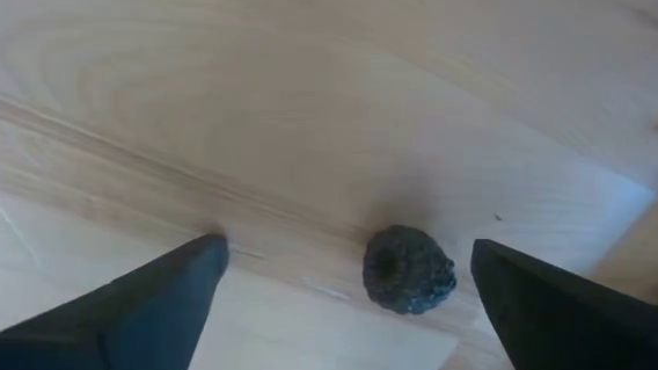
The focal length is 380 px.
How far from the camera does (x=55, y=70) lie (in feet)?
0.279

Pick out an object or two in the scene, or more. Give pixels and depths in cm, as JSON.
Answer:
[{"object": "dark berry", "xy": [409, 268], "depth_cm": 10.3}]

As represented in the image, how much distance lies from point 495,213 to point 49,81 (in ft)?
0.405

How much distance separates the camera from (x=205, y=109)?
9.3cm

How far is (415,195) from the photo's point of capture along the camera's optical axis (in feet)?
0.357

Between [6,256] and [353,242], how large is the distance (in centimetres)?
9.8

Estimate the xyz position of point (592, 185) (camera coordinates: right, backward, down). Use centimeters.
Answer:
(7.8, -11.4, 0.0)

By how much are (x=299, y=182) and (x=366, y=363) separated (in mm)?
73

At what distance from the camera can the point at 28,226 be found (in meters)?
0.098

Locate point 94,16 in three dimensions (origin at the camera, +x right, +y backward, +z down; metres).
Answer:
(-0.053, -0.082, -0.038)

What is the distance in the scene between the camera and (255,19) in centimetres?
8.6

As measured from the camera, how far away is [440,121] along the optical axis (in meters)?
0.101

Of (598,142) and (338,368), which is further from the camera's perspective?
(338,368)

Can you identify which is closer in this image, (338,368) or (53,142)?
(53,142)

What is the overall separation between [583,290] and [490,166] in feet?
0.149

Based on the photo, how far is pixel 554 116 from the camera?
105mm

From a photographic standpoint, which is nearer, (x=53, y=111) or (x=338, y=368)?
(x=53, y=111)

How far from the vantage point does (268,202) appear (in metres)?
0.104
